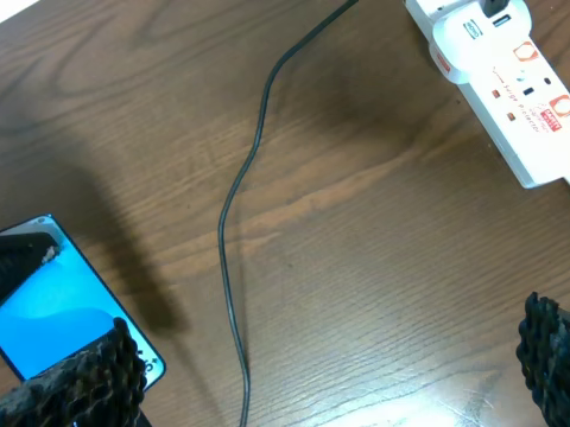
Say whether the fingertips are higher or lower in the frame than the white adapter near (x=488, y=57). Lower.
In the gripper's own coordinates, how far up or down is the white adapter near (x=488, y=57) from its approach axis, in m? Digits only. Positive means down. -0.057
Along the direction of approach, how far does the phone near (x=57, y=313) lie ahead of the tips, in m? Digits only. 0.143
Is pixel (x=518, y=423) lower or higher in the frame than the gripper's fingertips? Lower.
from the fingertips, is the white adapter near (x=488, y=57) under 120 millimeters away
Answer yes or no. No.
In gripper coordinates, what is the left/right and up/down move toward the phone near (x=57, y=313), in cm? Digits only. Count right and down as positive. (-18.5, 10.7)
